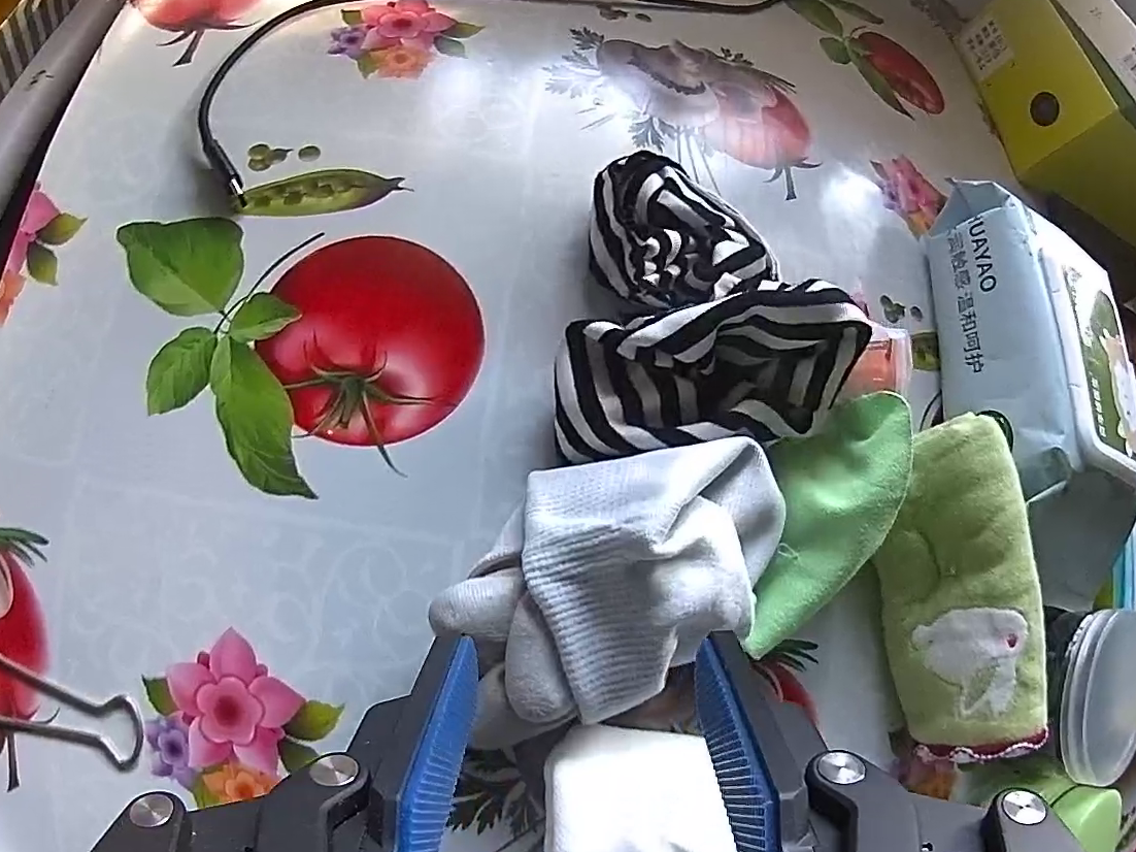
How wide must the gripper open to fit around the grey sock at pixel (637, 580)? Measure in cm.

8.1

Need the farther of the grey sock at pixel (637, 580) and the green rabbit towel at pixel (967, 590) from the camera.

green rabbit towel

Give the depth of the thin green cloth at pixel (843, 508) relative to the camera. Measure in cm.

16.4

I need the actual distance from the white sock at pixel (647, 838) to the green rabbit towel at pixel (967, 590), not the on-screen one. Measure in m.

0.125

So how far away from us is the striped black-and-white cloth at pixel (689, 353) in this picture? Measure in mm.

160

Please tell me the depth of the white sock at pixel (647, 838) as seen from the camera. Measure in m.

0.143

